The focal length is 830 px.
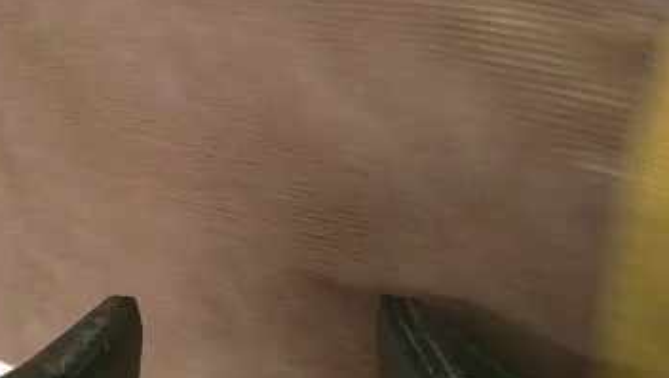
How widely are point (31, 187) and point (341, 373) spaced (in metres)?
0.10

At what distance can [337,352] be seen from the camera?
0.17 metres

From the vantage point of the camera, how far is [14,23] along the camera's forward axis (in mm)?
198

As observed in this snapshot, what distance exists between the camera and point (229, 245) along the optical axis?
0.573 feet

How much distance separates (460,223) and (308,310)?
40 mm

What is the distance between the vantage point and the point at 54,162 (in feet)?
0.66

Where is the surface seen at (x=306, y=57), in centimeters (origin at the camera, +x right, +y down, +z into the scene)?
(-0.5, -2.4, 15.5)

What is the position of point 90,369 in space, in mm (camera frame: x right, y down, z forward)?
(-32, 23, 105)

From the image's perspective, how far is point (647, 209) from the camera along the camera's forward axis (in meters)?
0.13

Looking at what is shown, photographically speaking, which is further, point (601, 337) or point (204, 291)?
point (204, 291)

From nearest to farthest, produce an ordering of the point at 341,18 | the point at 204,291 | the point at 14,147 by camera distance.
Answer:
the point at 341,18, the point at 204,291, the point at 14,147

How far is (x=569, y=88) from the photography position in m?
0.13

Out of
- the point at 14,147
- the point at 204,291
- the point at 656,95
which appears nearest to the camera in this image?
the point at 656,95

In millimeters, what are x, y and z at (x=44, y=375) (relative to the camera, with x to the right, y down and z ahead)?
(-36, 23, 101)

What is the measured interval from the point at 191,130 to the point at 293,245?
0.111ft

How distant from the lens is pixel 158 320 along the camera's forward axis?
19.1 cm

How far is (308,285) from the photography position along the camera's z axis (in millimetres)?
166

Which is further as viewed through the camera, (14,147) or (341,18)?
(14,147)

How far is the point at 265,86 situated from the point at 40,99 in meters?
0.07

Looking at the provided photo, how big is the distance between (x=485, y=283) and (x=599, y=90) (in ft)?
0.13

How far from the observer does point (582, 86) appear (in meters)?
0.13

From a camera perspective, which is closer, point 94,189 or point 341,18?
point 341,18

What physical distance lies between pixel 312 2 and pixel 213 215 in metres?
0.05
